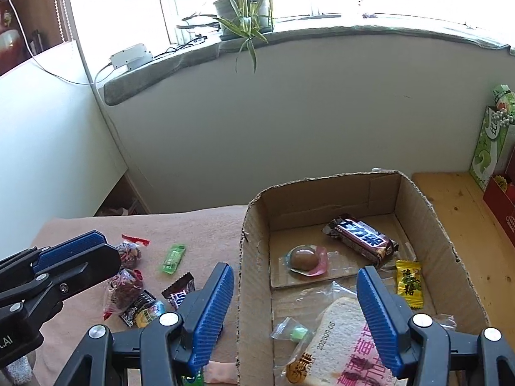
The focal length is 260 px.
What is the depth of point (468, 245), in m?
0.521
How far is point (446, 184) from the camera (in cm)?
68.6
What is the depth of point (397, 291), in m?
0.216
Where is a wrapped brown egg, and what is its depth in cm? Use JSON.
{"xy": [306, 260], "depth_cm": 24.7}
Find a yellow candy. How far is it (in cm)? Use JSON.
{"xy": [409, 283], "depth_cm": 21.6}
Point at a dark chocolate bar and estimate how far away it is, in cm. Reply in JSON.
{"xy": [362, 241], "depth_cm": 24.4}
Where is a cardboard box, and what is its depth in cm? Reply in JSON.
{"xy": [437, 225], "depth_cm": 20.3}
